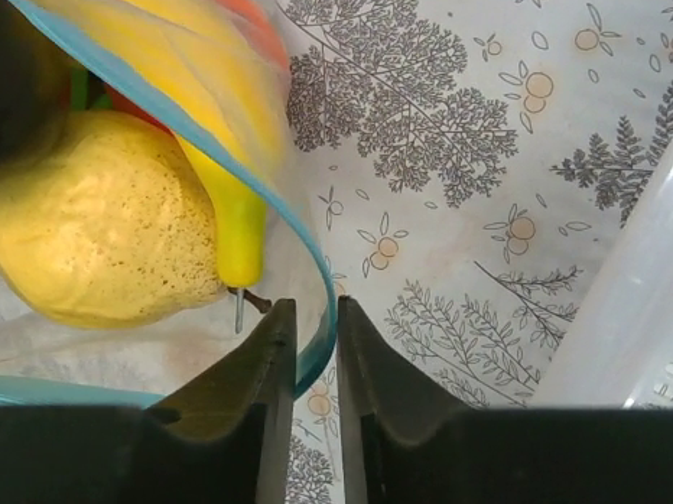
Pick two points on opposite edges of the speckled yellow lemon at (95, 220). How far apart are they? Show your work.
Physical size: about 6.2 cm
Edges: (55, 148), (152, 321)
Apparent size = sqrt((152 - 55)^2 + (321 - 148)^2) = 198 px
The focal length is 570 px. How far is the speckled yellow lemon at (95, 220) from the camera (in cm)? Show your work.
Distance = focal length * physical size / apparent size = 570 * 6.2 / 198 = 17.8 cm
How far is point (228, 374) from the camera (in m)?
0.093
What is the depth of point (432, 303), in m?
0.263
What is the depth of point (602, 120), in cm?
22.6
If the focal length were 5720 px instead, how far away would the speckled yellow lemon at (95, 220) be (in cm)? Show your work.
Distance = focal length * physical size / apparent size = 5720 * 6.2 / 198 = 179.1 cm
